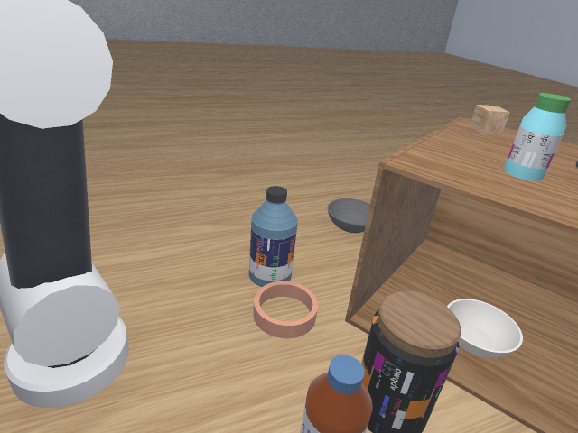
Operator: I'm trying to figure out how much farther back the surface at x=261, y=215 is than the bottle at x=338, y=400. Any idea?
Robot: Depth difference is 24.3 centimetres.
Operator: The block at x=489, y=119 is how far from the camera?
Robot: Roughly 57.9 centimetres.
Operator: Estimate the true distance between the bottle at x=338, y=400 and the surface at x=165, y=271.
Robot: It comes to 38.8 centimetres.
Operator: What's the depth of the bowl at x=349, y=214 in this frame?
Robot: I'd say 83.4 centimetres.
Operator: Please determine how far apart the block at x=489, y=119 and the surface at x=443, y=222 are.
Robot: Roughly 22.4 centimetres.
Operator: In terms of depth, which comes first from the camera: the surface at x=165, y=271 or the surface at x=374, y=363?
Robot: The nearer one is the surface at x=374, y=363.
